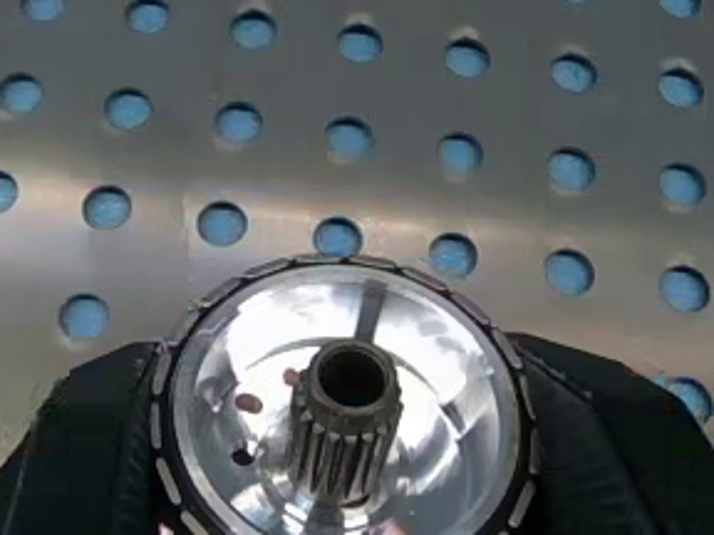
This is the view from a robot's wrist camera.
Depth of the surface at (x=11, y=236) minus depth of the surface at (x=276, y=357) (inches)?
Roughly 1.9 inches farther from the camera.

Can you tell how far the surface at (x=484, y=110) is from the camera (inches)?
That's 6.4 inches.

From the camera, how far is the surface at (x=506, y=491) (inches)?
Roughly 3.4 inches from the viewpoint.

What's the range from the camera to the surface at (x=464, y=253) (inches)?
Close to 6.0 inches.

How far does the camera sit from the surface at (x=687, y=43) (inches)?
6.8 inches, roughly.

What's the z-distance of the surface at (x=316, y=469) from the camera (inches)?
About 3.4 inches from the camera.

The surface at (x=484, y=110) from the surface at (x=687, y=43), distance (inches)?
Around 1.5 inches.

